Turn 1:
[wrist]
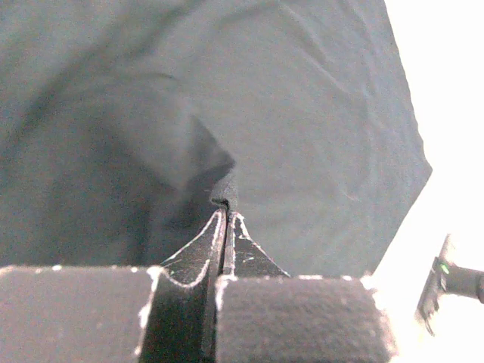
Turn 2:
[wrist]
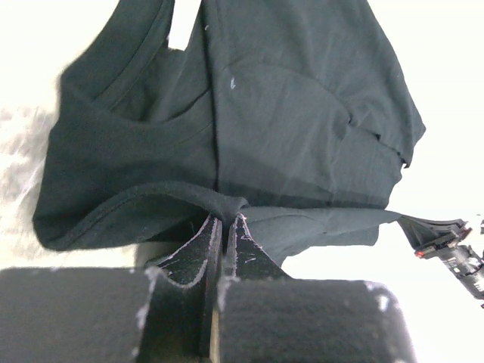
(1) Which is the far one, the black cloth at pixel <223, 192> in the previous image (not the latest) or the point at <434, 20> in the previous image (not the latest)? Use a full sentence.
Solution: Comparing the black cloth at pixel <223, 192> in the previous image (not the latest) with the point at <434, 20> in the previous image (not the latest), the object at greater depth is the point at <434, 20> in the previous image (not the latest).
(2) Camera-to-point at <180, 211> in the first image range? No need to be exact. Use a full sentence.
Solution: The z-distance from the camera to the point at <180, 211> in the first image is 21cm.
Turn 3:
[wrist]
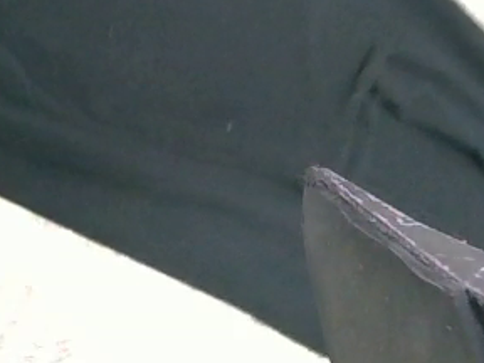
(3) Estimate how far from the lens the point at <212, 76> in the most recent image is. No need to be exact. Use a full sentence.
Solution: Seen from the camera, the point at <212, 76> in the most recent image lies at a depth of 37cm.
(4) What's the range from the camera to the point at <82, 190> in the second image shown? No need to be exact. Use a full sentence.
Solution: The distance between the lens and the point at <82, 190> in the second image shown is 16cm.
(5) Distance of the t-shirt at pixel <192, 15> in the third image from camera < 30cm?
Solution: No
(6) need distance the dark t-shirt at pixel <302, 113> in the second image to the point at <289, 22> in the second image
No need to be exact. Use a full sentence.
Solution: Measured point to point, the dark t-shirt at pixel <302, 113> in the second image and the point at <289, 22> in the second image are 9cm apart.
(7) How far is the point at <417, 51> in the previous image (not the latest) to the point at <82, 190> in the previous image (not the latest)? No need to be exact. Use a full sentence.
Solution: The vector from the point at <417, 51> in the previous image (not the latest) to the point at <82, 190> in the previous image (not the latest) has a length of 55cm.
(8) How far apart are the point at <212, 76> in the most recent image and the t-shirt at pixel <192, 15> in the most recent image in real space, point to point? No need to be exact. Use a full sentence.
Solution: A string stretched from the point at <212, 76> in the most recent image to the t-shirt at pixel <192, 15> in the most recent image would measure 4cm.
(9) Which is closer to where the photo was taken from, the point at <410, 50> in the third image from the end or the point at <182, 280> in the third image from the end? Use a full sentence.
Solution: Comparing the point at <410, 50> in the third image from the end and the point at <182, 280> in the third image from the end, the smaller distance from the camera belongs to the point at <182, 280> in the third image from the end.
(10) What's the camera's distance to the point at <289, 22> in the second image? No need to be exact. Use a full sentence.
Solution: The point at <289, 22> in the second image is at a depth of 22cm.
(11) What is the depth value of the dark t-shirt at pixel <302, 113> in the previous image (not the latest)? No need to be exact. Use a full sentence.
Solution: The depth at the dark t-shirt at pixel <302, 113> in the previous image (not the latest) is 29cm.
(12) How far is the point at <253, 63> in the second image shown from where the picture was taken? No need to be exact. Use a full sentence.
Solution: The point at <253, 63> in the second image shown is at a depth of 22cm.
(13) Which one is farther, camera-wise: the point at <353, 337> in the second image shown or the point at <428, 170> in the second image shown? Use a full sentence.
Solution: Depth comparison of the point at <353, 337> in the second image shown and the point at <428, 170> in the second image shown: the farther is the point at <428, 170> in the second image shown.
